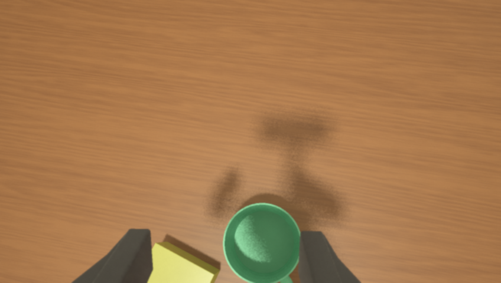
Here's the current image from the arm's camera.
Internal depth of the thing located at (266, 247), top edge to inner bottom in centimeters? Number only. 6.9
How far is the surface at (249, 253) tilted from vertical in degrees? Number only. 90
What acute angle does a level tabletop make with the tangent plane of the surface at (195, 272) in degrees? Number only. 0
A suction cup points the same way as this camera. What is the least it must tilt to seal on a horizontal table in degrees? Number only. 15
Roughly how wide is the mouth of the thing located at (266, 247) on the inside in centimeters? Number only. 7.7
